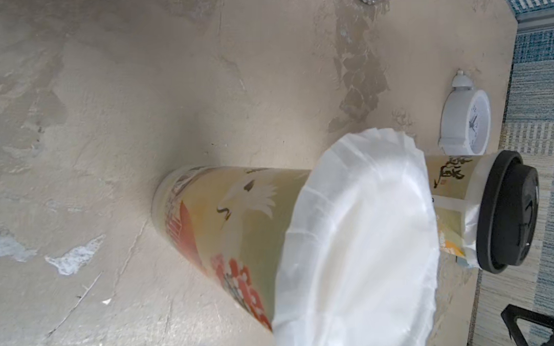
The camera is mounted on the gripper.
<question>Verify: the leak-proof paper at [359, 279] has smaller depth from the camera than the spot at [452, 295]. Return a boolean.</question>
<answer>True</answer>
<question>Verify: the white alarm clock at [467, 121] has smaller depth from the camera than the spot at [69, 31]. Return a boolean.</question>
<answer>False</answer>
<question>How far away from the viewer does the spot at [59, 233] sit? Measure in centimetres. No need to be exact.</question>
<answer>Around 22 centimetres</answer>
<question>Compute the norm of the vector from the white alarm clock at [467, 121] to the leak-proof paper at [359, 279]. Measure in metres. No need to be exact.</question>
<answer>Around 0.45 metres</answer>
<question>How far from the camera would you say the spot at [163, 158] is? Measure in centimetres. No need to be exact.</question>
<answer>Around 25 centimetres</answer>
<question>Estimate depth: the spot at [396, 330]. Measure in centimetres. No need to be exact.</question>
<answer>Around 14 centimetres</answer>
